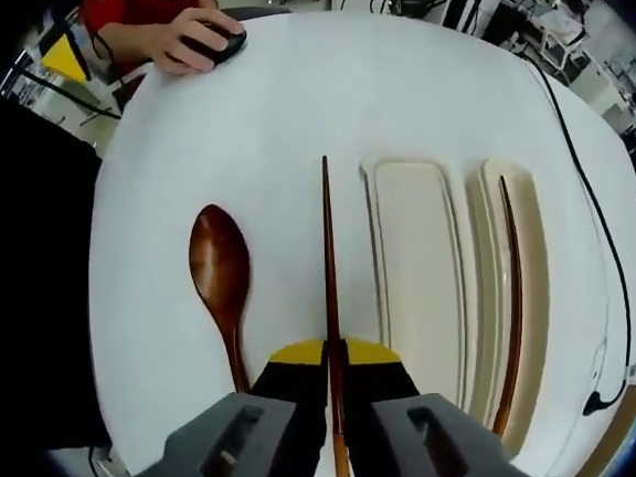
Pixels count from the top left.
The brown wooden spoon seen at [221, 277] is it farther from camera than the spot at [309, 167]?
No

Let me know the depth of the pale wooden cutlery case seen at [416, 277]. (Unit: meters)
Approx. 0.125 meters

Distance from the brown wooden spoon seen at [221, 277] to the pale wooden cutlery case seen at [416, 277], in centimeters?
Approx. 11.0 centimeters

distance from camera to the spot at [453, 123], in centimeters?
Approx. 14.8 centimeters

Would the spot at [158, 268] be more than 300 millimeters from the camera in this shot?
No

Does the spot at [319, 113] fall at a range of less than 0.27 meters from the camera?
Yes

